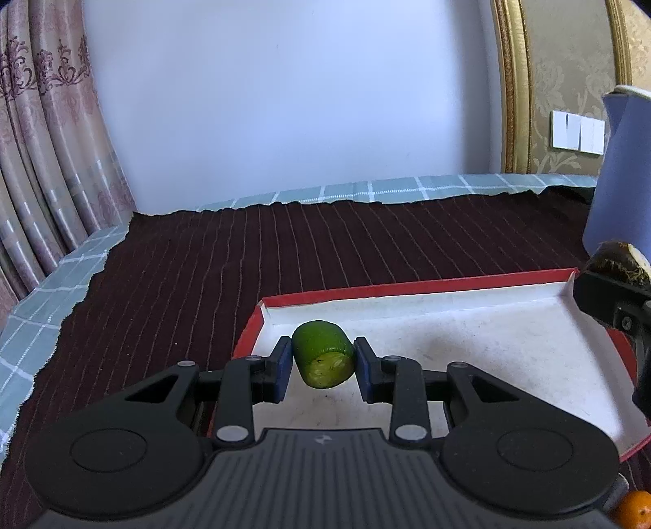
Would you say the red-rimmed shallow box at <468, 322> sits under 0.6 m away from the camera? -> yep
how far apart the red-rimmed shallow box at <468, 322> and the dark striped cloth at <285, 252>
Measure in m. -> 0.240 m
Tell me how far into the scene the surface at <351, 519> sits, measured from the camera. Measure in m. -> 0.037 m
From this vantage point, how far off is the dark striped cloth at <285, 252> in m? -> 0.393 m
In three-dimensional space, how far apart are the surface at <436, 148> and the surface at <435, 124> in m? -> 0.066 m
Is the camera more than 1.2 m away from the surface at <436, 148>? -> nope
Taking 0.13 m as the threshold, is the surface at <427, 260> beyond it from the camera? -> yep
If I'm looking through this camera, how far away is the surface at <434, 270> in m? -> 0.320 m
